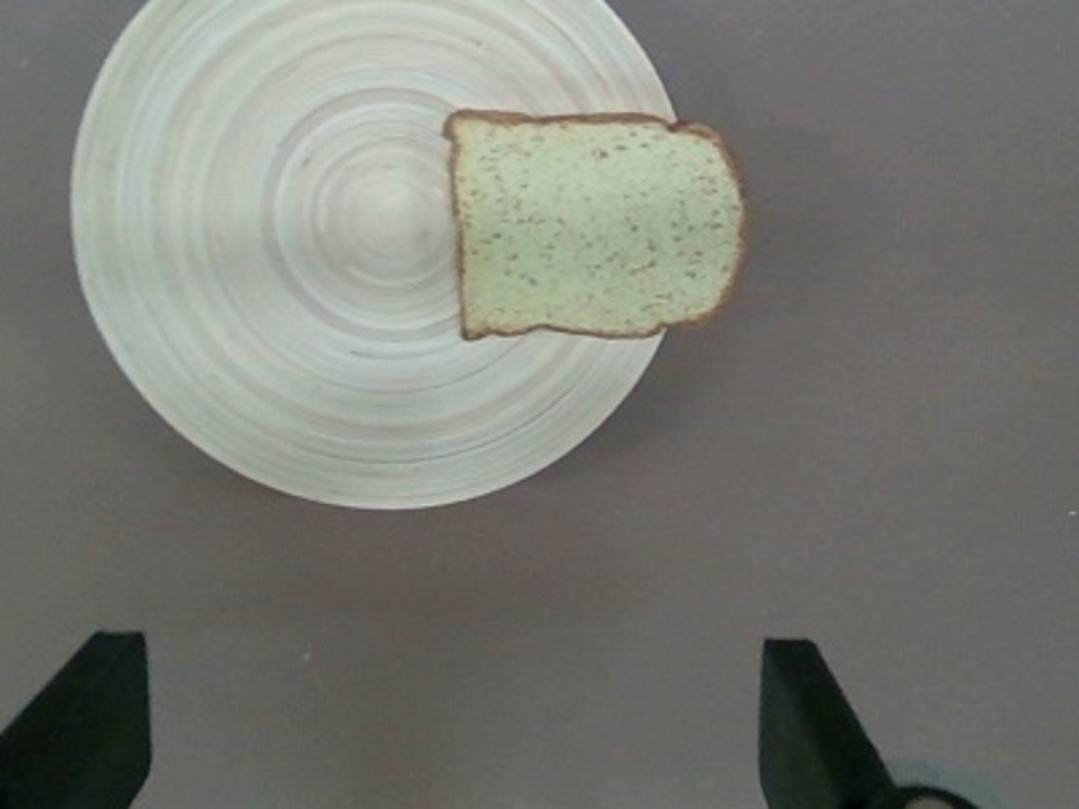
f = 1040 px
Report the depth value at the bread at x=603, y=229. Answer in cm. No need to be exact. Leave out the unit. 50
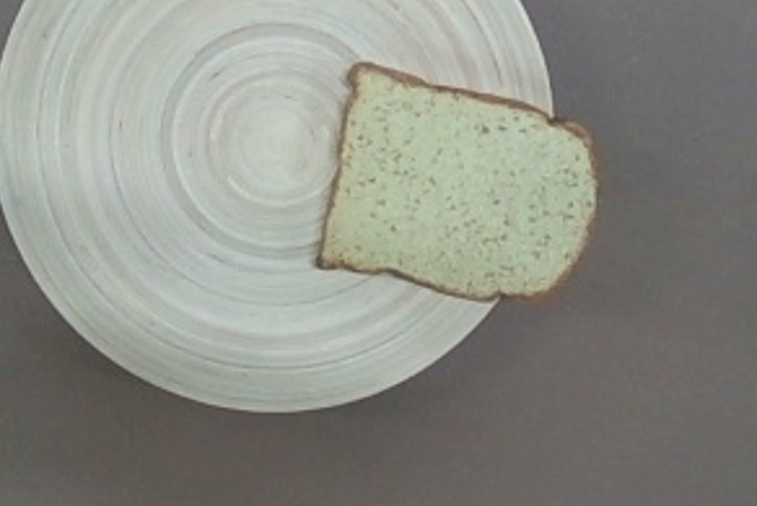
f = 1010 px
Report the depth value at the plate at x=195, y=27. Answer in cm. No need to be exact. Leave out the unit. 54
